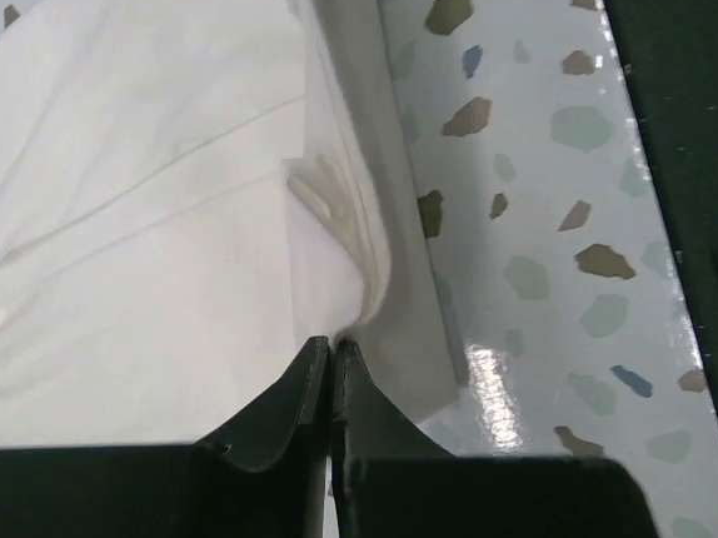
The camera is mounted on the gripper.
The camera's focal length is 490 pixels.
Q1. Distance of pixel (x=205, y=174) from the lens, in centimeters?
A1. Close to 23.7 cm.

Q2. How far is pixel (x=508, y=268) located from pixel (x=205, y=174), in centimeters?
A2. Looks like 14.8 cm.

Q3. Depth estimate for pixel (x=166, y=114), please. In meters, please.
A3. Maybe 0.240 m.

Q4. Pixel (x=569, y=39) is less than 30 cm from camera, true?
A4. Yes.

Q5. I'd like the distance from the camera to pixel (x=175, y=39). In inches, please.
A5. That's 9.1 in.

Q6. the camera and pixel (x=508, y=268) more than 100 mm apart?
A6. Yes.

